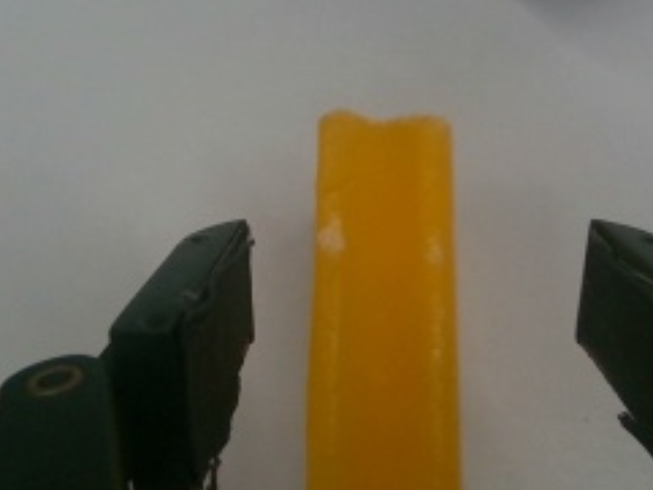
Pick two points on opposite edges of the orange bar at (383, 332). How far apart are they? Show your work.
Actual size ≈ 2.8 cm
Edge pixels: (310, 332), (456, 332)
Size in pixels = 456 − 310 = 146 px
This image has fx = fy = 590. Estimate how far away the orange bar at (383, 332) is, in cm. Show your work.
Distance from the camera = focal length × actual size / size in pixels = 590 × 2.8 / 146 = 11.3 cm
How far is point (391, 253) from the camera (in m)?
0.11
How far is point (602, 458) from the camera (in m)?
0.17
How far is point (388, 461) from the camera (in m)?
0.10
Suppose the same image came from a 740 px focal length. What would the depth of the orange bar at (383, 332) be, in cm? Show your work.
Distance from the camera = focal length × actual size / size in pixels = 740 × 2.8 / 146 = 14.2 cm
